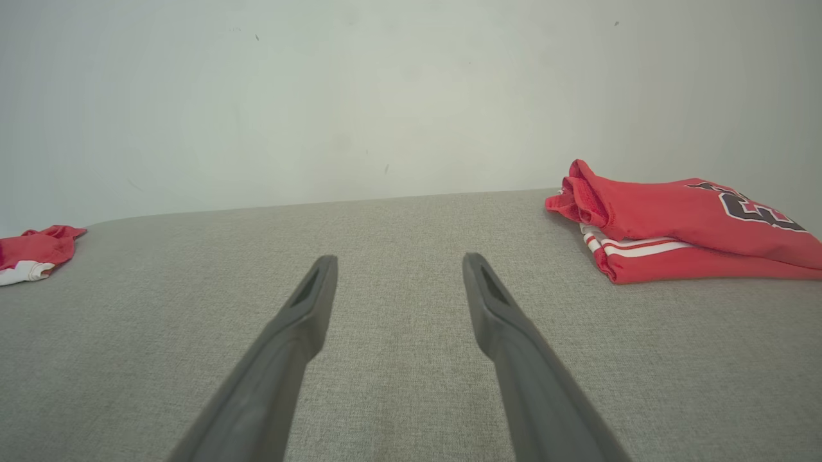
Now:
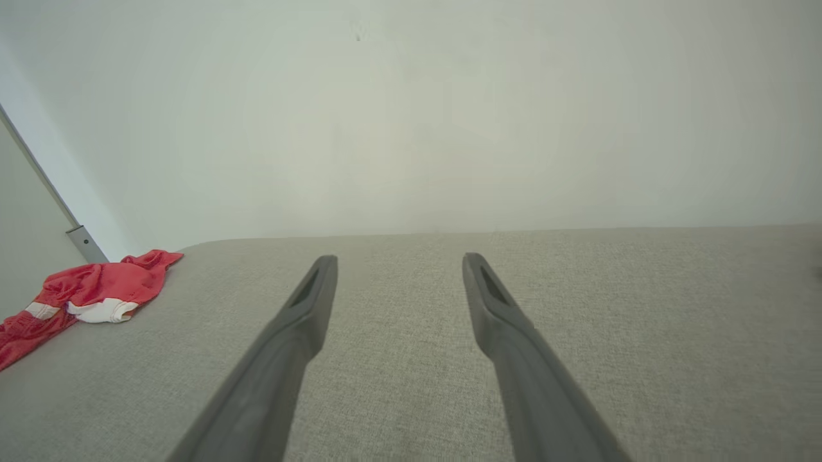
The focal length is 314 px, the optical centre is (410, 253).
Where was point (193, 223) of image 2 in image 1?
[85, 207]
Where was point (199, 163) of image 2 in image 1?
[93, 145]
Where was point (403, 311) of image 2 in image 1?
[295, 246]
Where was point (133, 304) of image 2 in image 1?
[50, 264]
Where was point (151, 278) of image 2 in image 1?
[60, 246]
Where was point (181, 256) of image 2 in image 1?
[85, 231]
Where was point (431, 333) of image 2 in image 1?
[312, 255]
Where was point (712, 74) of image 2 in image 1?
[514, 92]
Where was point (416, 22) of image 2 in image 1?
[307, 34]
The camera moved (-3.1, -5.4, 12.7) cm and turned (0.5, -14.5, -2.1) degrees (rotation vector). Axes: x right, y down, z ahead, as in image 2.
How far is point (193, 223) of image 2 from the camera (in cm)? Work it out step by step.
Same point in image 1: (85, 207)
Lens distortion: too large to triangulate
Estimated depth ≈ 78.0 cm
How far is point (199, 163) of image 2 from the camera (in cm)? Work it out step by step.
Same point in image 1: (93, 145)
Lens distortion: too large to triangulate
Estimated depth ≈ 67.5 cm
